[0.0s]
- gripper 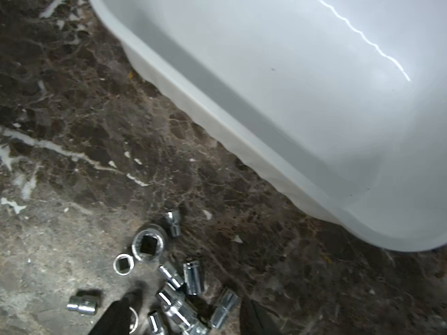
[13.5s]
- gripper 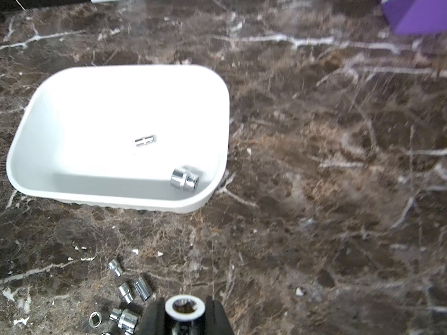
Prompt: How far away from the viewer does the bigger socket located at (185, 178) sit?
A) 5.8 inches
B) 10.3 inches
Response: B

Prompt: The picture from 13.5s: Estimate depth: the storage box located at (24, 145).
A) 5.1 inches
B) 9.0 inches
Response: B

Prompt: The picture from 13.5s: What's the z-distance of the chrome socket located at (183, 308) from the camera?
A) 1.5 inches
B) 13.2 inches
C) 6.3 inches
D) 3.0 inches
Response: D

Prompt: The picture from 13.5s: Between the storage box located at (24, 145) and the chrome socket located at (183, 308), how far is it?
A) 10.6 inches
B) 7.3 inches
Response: A

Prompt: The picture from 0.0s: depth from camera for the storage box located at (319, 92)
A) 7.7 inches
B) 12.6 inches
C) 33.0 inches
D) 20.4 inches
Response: A

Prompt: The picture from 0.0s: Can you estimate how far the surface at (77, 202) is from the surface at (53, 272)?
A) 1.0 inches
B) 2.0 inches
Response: B

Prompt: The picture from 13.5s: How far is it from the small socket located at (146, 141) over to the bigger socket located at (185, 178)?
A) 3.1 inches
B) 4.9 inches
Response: A

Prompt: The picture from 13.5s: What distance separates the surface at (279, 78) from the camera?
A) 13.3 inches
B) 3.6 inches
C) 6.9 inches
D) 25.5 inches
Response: A

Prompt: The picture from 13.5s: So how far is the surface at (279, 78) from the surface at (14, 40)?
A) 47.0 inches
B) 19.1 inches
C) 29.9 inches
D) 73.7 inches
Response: B

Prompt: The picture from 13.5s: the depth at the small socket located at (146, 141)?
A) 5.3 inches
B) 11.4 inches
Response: B

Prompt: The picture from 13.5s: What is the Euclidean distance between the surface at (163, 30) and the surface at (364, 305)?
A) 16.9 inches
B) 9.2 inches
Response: A

